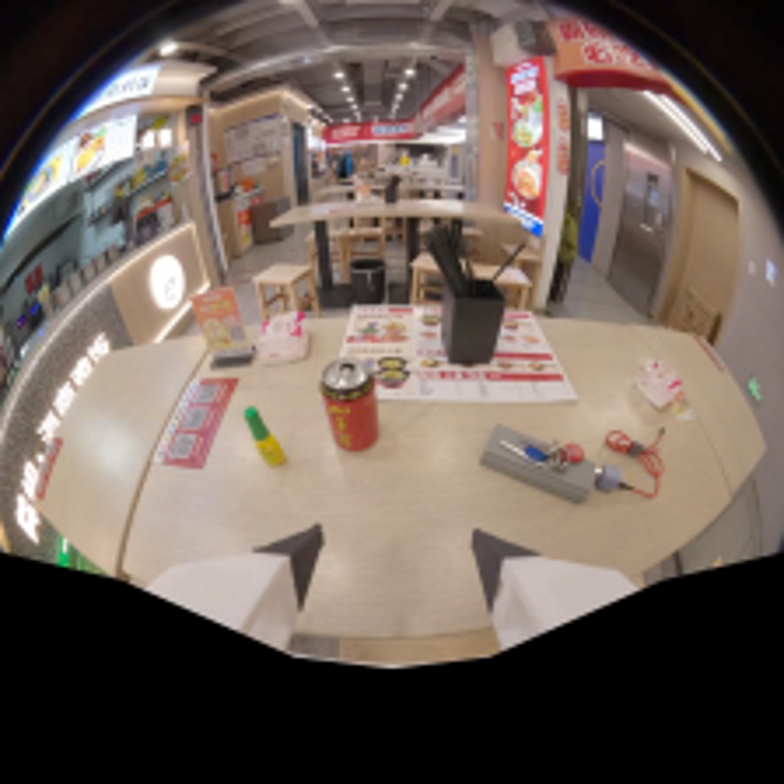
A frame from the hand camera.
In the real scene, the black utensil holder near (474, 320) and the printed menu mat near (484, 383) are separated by 10 cm, point to point.
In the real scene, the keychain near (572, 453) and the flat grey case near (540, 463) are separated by 5 cm, point to point.
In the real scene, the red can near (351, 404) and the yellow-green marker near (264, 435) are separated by 12 cm, point to point.
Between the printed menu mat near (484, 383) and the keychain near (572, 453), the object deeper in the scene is the printed menu mat.
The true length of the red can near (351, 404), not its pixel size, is 11 cm.
